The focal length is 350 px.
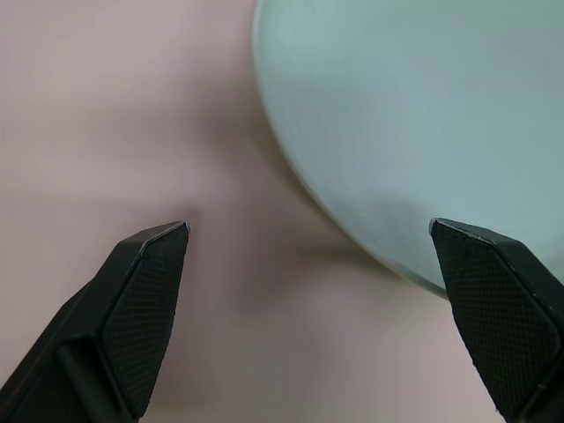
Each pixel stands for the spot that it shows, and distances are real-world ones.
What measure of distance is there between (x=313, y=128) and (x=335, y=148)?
11 mm

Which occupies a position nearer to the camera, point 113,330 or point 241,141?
point 113,330

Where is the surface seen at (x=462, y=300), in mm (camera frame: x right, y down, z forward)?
(46, 22, 84)

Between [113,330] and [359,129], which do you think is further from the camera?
[359,129]

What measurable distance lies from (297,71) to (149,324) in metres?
0.097

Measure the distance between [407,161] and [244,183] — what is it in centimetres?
5.7

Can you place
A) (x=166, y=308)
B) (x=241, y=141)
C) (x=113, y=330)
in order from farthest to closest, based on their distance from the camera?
1. (x=241, y=141)
2. (x=166, y=308)
3. (x=113, y=330)

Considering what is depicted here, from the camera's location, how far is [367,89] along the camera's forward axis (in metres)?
0.130

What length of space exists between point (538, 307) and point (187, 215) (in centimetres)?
9.3

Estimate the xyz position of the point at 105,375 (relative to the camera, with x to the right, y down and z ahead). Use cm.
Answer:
(-2.9, 2.8, 5.8)

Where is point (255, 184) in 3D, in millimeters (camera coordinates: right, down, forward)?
(-7, -9, 119)

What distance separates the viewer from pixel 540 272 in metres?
0.066

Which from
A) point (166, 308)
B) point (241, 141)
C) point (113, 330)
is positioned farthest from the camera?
point (241, 141)

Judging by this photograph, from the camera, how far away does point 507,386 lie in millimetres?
67

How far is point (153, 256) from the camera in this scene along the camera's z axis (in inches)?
3.02

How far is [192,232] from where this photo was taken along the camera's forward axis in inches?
4.33

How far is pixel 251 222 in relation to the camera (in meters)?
0.114

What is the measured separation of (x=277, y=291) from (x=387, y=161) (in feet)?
0.193

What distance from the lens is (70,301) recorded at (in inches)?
2.63

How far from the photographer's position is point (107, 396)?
0.060 m

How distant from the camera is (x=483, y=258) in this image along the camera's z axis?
76 millimetres

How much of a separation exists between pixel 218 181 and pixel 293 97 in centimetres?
4.1
